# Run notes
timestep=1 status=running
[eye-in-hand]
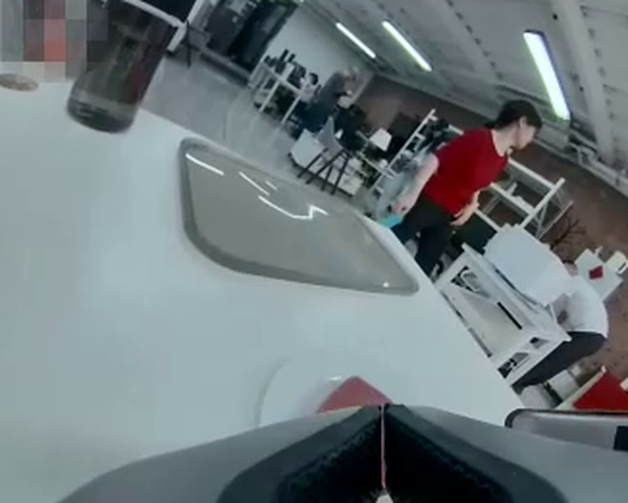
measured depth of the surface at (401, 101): 5.43 m
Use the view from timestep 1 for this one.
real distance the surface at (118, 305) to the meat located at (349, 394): 0.16 m
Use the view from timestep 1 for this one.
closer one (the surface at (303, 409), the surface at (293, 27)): the surface at (303, 409)
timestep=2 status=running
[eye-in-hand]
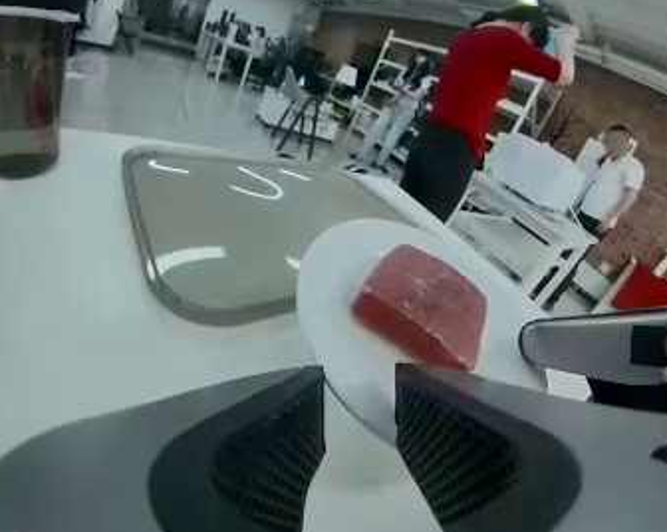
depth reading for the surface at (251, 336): 0.19 m
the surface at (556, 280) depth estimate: 1.56 m
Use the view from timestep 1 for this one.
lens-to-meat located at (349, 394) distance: 0.19 m
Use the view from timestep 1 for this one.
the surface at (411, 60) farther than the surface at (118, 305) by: 4.92 m
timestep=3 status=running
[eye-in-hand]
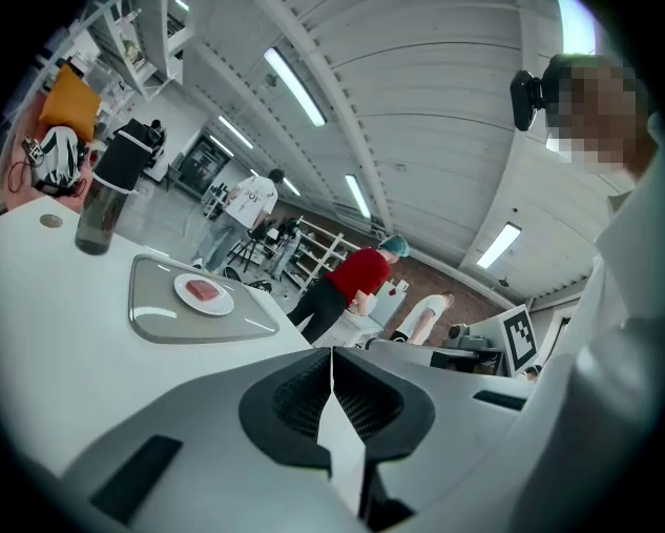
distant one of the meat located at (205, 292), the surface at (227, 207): the surface at (227, 207)
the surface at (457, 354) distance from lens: 0.12 m
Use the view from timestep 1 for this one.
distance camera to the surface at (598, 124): 2.14 m
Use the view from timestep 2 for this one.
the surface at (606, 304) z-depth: 2.37 m
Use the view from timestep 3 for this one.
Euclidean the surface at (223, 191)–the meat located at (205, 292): 5.98 m
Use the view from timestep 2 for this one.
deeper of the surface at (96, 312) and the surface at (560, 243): the surface at (560, 243)
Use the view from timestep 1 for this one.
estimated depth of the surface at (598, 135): 2.25 m
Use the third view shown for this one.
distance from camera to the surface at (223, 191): 4.49 m
